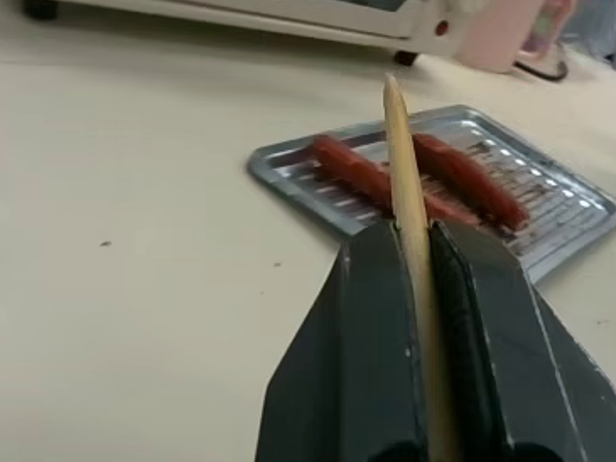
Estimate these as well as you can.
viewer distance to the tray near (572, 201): 16.1 inches
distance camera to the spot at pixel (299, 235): 11.0 inches
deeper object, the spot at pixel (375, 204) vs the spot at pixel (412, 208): the spot at pixel (375, 204)
